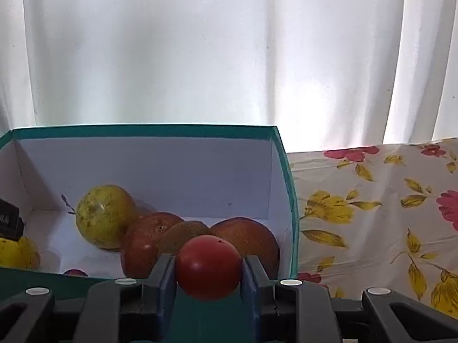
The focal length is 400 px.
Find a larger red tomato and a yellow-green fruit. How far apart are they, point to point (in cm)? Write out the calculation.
Larger red tomato: pixel (207, 261), depth ≈ 11.9 cm
Yellow-green fruit: pixel (106, 210), depth ≈ 37.2 cm
Offset across the image ≈ 9.6 cm
Depth offset = 37.2 - 11.9 = 25.3 cm
Total distance = √(offset across the image² + depth offset²) = √(9.6² + 25.3²) = 27.1 cm
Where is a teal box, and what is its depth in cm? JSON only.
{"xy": [210, 173], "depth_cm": 41.3}
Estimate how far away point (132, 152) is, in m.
0.409
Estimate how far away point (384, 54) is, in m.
0.492
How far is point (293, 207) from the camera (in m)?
0.269
